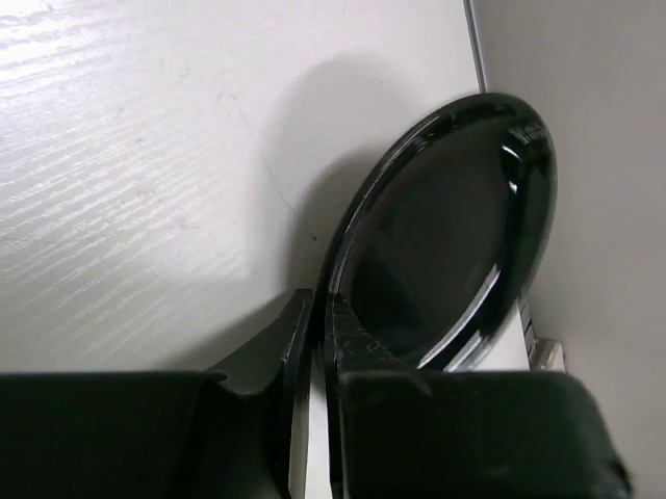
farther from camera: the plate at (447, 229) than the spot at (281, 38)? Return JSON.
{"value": true}
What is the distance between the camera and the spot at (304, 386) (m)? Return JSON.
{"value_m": 0.101}
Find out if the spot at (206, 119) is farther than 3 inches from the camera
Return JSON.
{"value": true}
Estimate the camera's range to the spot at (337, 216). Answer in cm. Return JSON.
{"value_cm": 15.9}
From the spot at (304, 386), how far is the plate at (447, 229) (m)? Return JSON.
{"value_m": 0.108}
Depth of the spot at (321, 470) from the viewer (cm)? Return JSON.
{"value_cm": 16.1}
